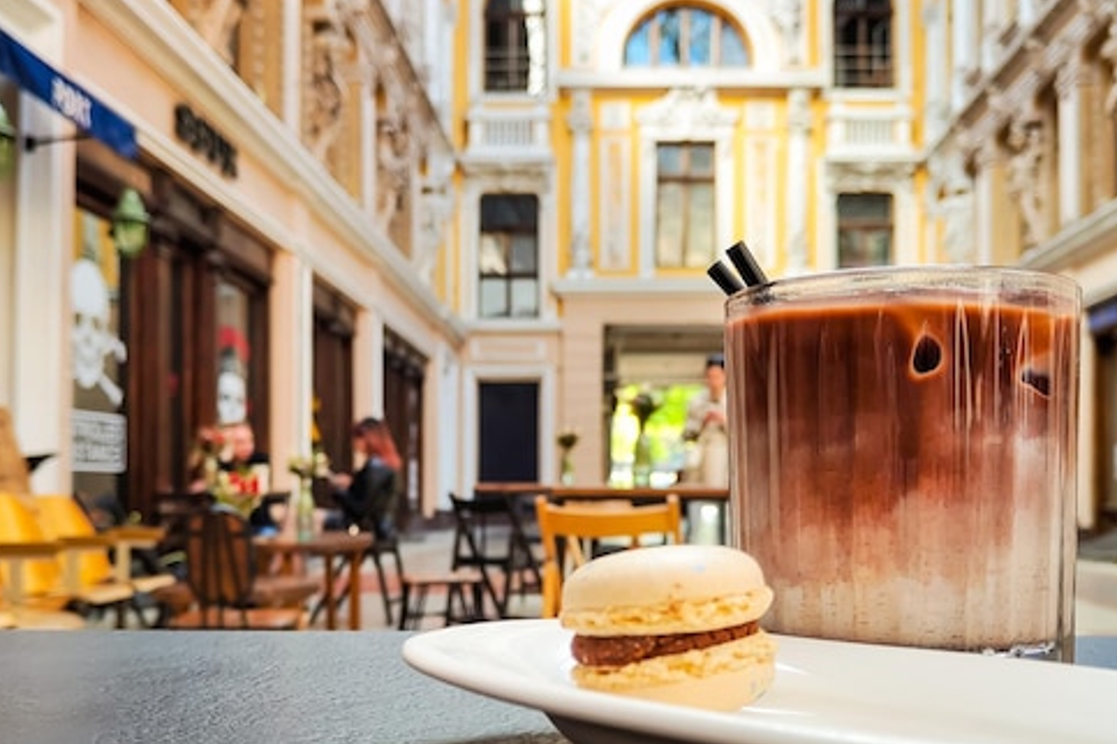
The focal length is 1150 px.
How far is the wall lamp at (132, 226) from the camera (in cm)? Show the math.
Edges: (132, 188), (128, 258)
Physical span ≈ 36.5 cm
Span in pixels = √((132 - 128)² + (258 - 188)²) = 70 px
Distance from the camera = focal length × physical span / span in pixels = 1150 × 36.5 / 70 = 599.6 cm
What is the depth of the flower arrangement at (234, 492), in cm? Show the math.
Edges: (209, 490), (267, 491)
Physical span ≈ 27.2 cm
Span in pixels = √((267 - 209)² + (491 - 490)²) = 58 px
Distance from the camera = focal length × physical span / span in pixels = 1150 × 27.2 / 58 = 539.3 cm
